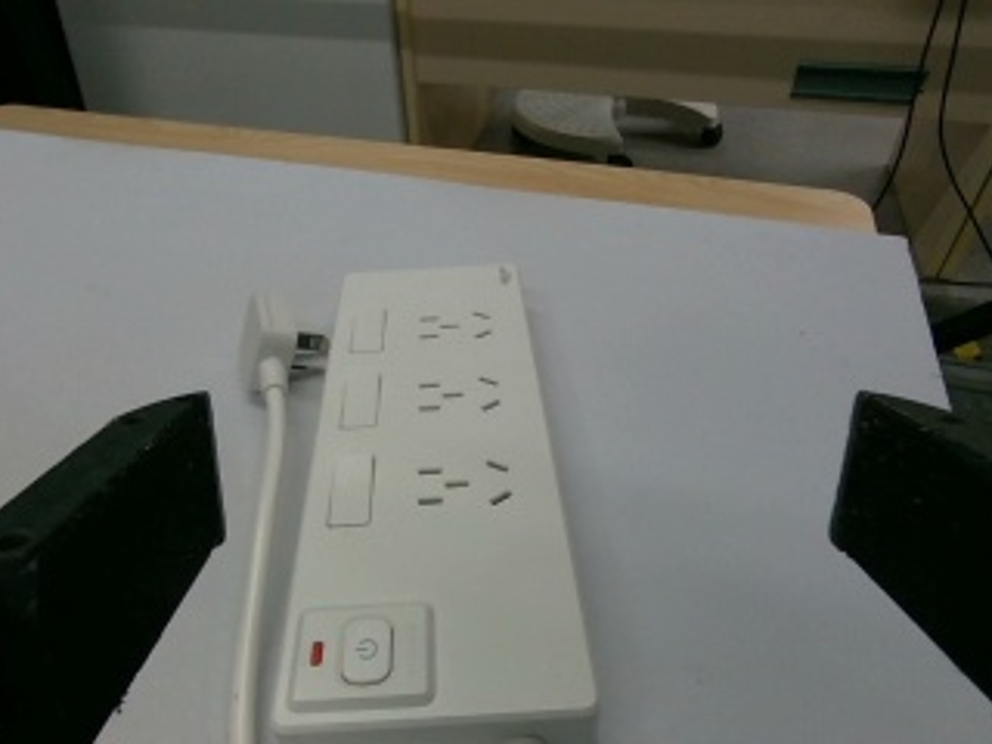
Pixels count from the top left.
grip width for the switch at [367, 633] - 1.3 cm
the switch at [367, 633] / the unlabelled white power strip at [435, 646] distance - 1.9 cm
